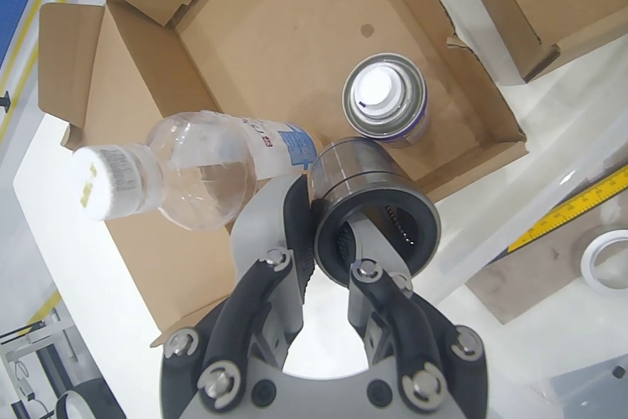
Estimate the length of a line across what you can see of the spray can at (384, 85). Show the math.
True size: about 4.6 cm
Opposite edges: (383, 142), (386, 53)
Size in pixels = sqrt((386 - 383)^2 + (142 - 53)^2) = 89 px
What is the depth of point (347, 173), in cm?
12.6
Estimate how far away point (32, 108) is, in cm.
198.2
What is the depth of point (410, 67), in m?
0.14
